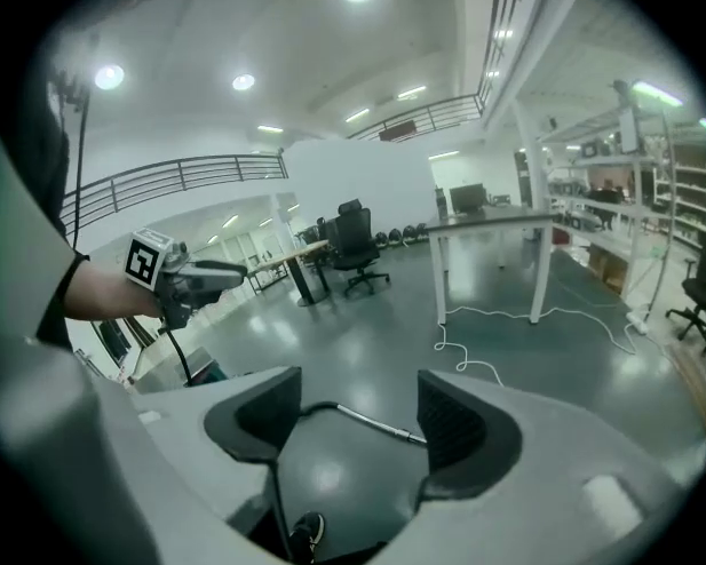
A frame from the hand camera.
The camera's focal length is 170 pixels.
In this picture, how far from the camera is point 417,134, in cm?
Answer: 405.7 centimetres.
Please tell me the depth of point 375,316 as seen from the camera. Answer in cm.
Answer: 172.0 centimetres.
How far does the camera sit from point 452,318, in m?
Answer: 1.289 metres.
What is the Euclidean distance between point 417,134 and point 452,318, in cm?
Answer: 564.5 centimetres.
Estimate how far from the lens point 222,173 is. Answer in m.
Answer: 3.293 metres.
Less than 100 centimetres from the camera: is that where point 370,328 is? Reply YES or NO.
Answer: NO.
